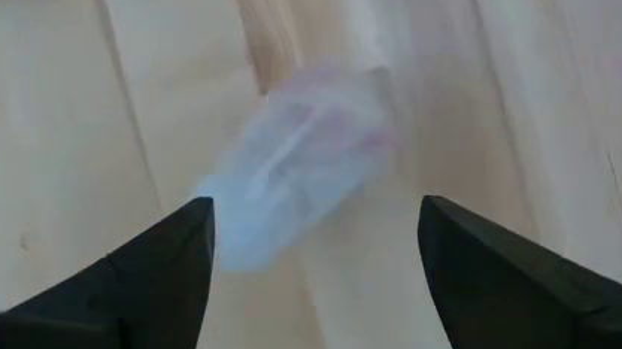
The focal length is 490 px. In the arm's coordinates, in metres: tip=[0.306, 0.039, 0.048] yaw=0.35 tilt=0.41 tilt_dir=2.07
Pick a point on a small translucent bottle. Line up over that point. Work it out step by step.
Small translucent bottle: at (299, 164)
Spot straight below the gripper: (314, 201)
Gap right in the image ≈ -0.005 m
Gap up in the image ≈ 0.012 m
Image right, in the arm's axes = (cos(yaw), sin(yaw)) = (cos(0.35), sin(0.35)) = (0.939, 0.343)
Image up, in the arm's axes = (-sin(yaw), cos(yaw)) = (-0.343, 0.939)
Move = gap right · image right + gap up · image up = -0.005 · (0.939, 0.343) + 0.012 · (-0.343, 0.939) = (-0.009, 0.010) m
Goal = tip + move = (0.306, 0.039) + (-0.009, 0.010) = (0.297, 0.049) m
Distance to move = √((-0.009)² + 0.010²) = 0.013 m
Already lined up (within 0.02 m)? 0.013 < 0.02, so yes
